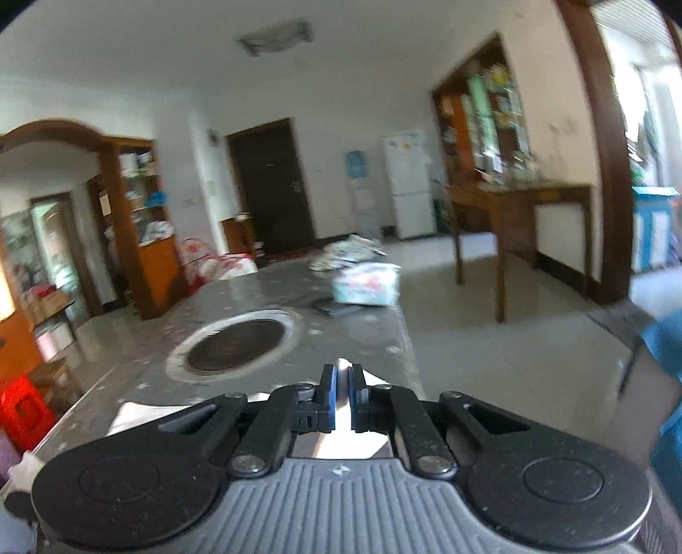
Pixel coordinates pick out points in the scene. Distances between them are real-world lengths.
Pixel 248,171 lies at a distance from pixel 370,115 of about 6.4 ft.
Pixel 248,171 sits 14.3 ft from the camera.
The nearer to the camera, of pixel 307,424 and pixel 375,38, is pixel 307,424.
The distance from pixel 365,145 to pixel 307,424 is 14.8 ft.
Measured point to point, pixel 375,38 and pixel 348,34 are 1.3 ft apart.
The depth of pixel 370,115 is 12.8 ft.
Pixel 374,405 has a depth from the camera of 0.3 ft.
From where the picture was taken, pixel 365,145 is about 13.4 ft away.
